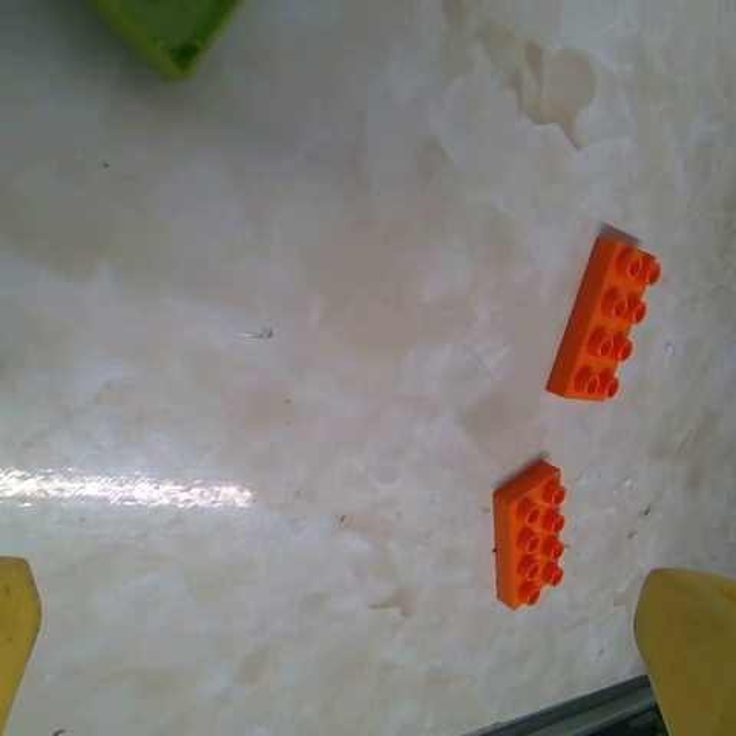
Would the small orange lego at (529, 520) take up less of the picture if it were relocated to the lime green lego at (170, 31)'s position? No.
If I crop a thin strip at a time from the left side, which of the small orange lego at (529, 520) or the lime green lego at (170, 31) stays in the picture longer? The small orange lego.
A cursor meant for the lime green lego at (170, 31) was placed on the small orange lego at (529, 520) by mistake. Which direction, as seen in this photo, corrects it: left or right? Left.
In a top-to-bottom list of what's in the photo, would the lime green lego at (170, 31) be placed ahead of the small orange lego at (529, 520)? Yes.
